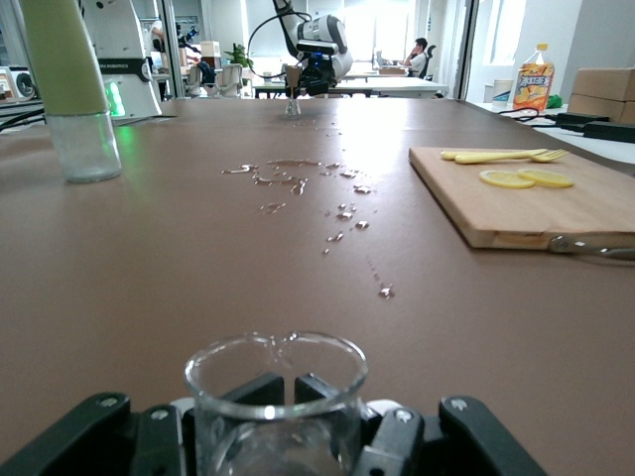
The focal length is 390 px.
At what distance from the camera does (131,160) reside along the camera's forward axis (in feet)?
1.993

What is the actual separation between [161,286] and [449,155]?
412 mm

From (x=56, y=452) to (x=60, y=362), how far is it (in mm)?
136

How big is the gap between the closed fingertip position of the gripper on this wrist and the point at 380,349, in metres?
0.061

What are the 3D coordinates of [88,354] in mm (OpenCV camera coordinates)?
(-123, 61, 203)

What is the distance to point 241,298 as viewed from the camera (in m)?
0.252

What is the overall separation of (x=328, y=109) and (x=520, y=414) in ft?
3.914

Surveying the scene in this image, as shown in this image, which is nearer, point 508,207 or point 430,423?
point 430,423

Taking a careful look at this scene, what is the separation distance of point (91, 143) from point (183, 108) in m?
0.878

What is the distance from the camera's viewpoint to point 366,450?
0.097 metres

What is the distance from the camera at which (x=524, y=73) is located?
121.3 cm

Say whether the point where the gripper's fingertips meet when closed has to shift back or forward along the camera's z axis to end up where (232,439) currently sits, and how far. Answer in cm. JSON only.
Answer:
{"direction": "back", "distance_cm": 6.6}

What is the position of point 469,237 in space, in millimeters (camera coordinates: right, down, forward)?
(126, -2, 322)

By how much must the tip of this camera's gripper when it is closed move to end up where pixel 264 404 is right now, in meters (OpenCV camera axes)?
(-0.007, -0.006, -0.040)

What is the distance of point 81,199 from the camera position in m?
0.430

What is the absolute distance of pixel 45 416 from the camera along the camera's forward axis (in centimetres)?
16.6

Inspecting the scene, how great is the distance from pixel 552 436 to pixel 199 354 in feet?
0.512

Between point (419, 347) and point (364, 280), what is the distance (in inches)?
2.97

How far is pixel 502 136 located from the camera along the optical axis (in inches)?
31.61

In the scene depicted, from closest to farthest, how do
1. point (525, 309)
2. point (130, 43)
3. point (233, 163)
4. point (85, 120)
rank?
point (525, 309) < point (85, 120) < point (233, 163) < point (130, 43)

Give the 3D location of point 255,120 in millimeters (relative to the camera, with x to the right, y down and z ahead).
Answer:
(-171, -315, 1011)

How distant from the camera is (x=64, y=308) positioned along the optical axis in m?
0.241

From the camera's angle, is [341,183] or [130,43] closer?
[341,183]

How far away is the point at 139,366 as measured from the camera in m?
0.195

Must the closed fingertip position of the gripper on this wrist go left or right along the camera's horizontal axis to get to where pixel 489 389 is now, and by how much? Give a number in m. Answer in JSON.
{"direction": "right", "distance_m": 0.091}

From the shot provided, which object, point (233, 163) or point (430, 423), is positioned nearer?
point (430, 423)

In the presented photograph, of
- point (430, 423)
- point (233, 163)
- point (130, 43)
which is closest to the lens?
point (430, 423)
